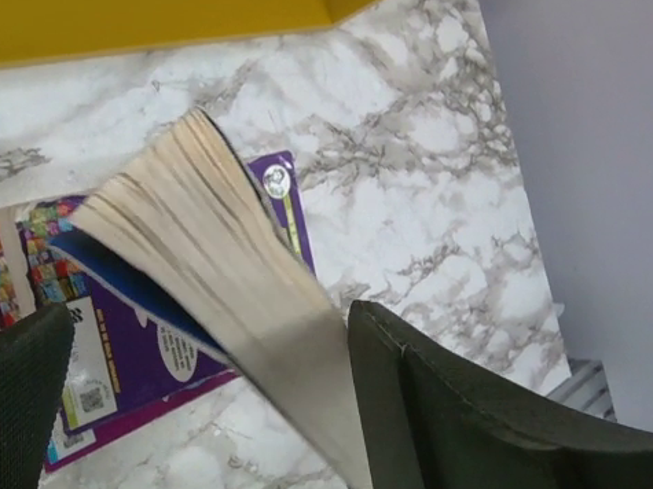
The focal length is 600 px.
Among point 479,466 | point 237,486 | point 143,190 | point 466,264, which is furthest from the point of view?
point 466,264

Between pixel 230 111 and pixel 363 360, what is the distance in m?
0.378

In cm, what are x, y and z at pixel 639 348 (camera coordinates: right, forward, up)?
(37.0, 77.2, -12.4)

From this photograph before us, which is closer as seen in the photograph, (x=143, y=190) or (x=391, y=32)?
(x=143, y=190)

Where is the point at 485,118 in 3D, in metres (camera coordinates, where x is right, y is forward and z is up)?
(0.181, 0.721, 0.146)

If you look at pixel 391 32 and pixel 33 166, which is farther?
pixel 391 32

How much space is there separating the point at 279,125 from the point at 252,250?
1.240ft

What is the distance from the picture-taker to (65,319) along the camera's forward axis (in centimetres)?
13.6

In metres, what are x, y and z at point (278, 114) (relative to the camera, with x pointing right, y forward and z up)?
(-0.043, 0.513, 0.112)

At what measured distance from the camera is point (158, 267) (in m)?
0.140

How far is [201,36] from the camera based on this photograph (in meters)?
0.454

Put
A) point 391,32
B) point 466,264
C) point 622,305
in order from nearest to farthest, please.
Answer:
1. point 391,32
2. point 466,264
3. point 622,305

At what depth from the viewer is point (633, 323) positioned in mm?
770

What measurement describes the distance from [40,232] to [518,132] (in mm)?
647

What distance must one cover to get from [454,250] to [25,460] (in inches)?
22.92

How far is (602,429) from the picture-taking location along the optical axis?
76 mm

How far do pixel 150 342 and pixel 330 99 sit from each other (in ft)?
1.015

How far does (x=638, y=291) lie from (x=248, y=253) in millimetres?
715

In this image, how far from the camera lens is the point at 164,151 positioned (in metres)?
0.144

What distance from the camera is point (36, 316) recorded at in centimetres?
12.1

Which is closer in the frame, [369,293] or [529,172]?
[369,293]

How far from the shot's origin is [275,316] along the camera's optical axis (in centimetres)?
15.1

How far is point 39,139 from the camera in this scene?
372mm
